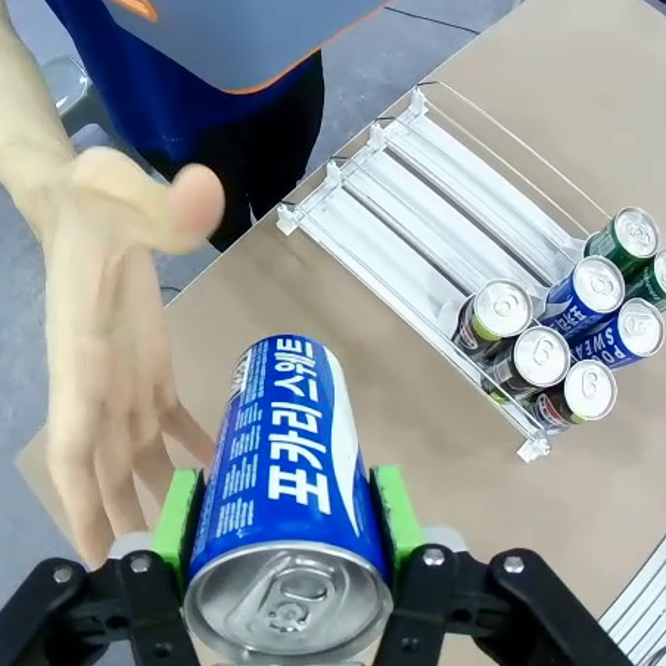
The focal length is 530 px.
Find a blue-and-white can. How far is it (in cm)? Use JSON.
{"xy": [289, 568], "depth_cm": 10.3}
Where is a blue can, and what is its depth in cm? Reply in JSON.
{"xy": [590, 295], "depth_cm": 39.8}
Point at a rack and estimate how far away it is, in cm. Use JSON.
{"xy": [420, 215], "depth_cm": 57.6}
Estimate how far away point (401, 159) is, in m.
0.599
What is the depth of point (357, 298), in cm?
56.6
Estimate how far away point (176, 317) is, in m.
0.582
